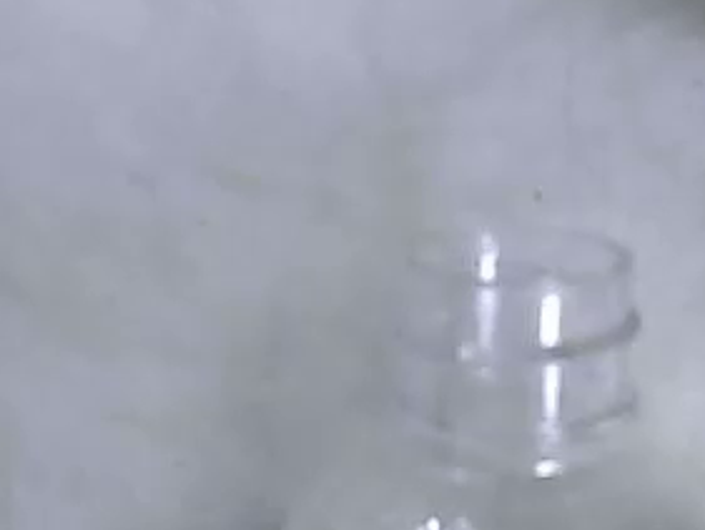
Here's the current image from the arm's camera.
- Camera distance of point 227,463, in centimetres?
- 12.4 cm
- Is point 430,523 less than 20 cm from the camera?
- Yes
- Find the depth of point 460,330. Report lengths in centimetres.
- 12.9 cm
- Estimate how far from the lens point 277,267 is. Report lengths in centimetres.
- 11.9 cm
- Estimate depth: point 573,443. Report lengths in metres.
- 0.134 m
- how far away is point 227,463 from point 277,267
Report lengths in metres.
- 0.023 m
